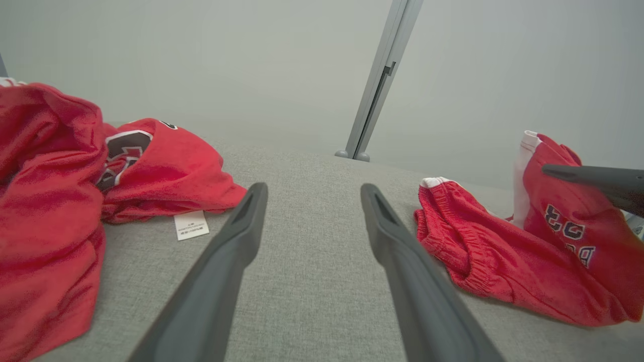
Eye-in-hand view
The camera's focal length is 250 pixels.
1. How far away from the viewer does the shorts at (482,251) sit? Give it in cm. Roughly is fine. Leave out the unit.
23
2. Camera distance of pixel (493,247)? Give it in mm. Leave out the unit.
234
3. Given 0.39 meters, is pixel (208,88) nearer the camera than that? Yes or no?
No.
